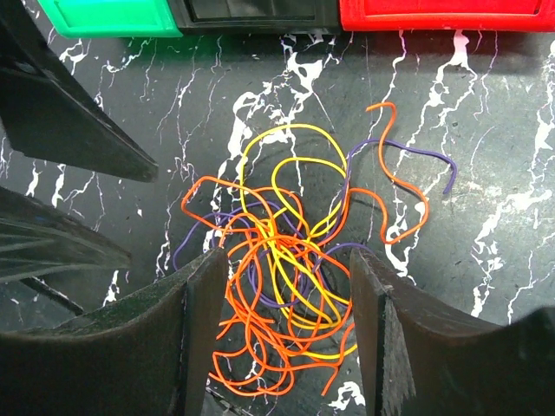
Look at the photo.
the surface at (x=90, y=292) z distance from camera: 0.330 m
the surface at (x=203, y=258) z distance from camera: 0.130 m
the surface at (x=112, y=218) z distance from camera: 0.328 m
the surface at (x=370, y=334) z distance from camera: 0.101 m
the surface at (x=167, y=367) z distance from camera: 0.085 m
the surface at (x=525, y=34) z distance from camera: 0.214 m
